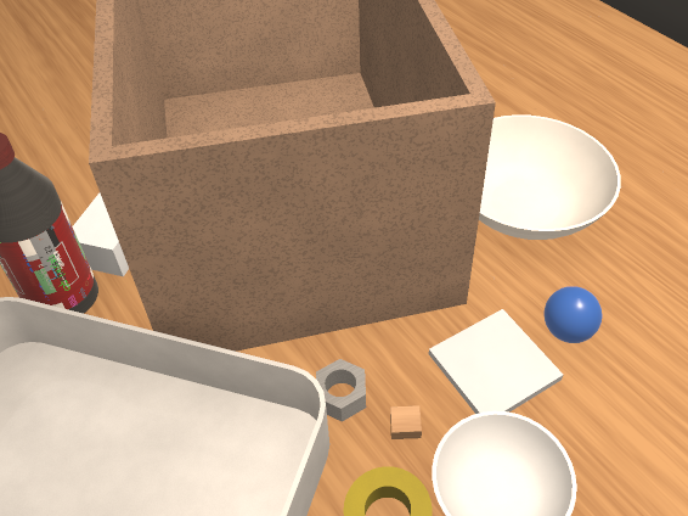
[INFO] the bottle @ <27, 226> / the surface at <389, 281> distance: 28 centimeters
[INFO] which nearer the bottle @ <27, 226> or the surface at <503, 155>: the bottle @ <27, 226>
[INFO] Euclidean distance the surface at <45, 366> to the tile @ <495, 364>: 37 centimeters
